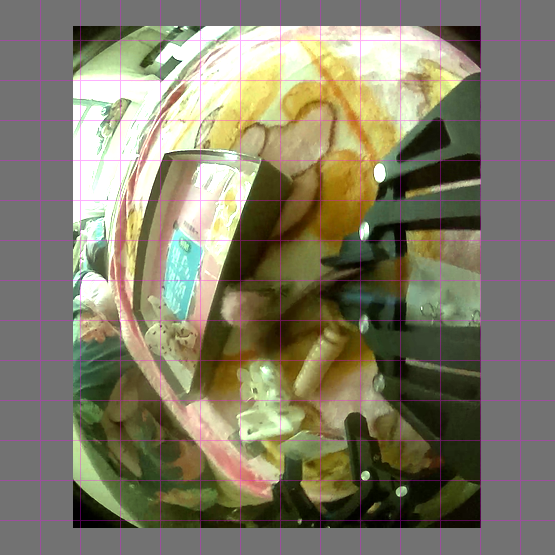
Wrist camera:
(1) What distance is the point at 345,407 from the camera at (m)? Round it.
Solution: 0.12 m
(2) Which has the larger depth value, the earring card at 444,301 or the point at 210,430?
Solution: the point at 210,430
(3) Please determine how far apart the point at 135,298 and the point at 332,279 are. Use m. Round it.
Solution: 0.37 m
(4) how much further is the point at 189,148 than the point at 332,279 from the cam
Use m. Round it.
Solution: 0.13 m
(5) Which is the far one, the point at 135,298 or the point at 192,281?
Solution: the point at 135,298
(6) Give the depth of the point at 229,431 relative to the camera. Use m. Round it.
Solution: 0.21 m
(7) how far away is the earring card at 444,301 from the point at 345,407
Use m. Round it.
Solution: 0.10 m
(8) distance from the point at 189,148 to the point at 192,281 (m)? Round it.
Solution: 0.23 m
